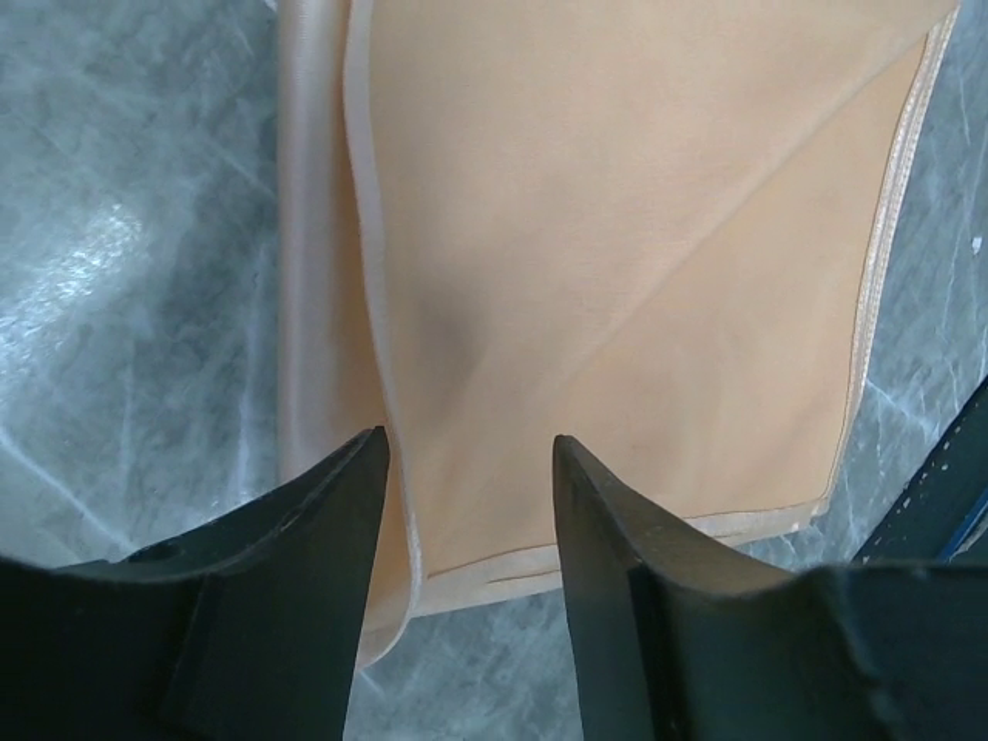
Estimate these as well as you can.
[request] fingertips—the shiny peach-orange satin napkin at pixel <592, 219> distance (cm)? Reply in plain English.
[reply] Around 9.1 cm to the shiny peach-orange satin napkin at pixel <592, 219>.
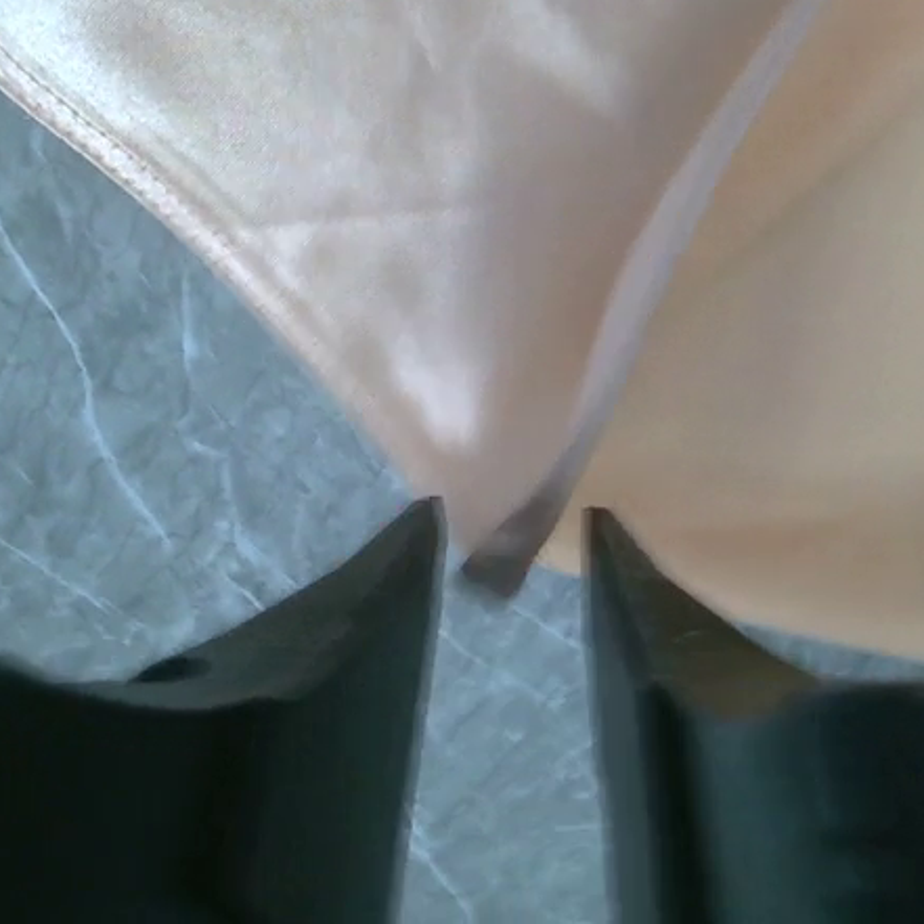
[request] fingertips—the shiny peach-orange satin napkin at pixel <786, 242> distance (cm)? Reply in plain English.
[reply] Around 9.5 cm to the shiny peach-orange satin napkin at pixel <786, 242>.
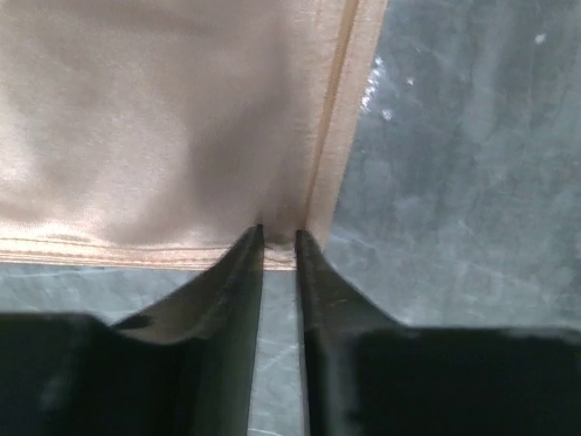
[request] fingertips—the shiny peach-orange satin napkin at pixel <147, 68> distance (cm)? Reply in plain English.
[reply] Around 6.6 cm to the shiny peach-orange satin napkin at pixel <147, 68>.
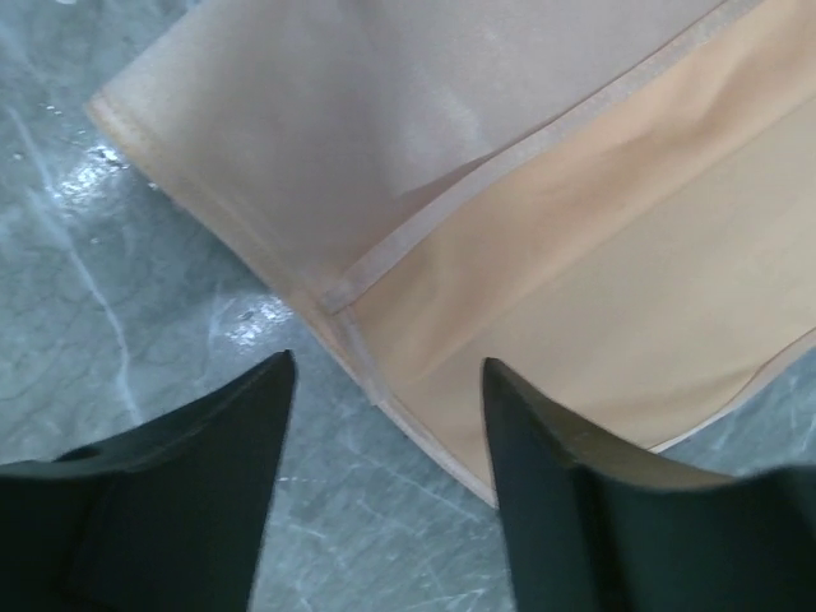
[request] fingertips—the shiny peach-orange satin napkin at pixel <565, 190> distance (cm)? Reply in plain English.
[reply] Around 9.9 cm to the shiny peach-orange satin napkin at pixel <565, 190>.
